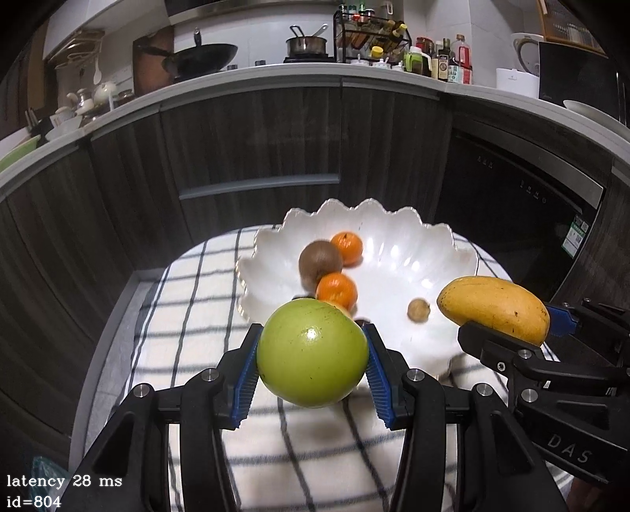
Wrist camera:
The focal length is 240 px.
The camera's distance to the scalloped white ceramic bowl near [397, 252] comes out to 344 millimetres.
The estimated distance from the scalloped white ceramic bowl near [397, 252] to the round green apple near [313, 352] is 295 millimetres.
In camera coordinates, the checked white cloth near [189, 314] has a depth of 285 millimetres.
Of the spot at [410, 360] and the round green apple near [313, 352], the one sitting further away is the spot at [410, 360].
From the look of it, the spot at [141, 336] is 253 millimetres from the camera.
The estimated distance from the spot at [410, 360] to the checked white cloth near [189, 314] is 272 millimetres.
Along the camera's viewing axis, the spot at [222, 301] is 305 millimetres out.
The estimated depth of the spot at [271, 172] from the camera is 766 millimetres.
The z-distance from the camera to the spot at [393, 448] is 163 millimetres.
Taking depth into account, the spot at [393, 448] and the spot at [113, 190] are 1108 millimetres apart.
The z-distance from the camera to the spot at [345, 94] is 604 millimetres.
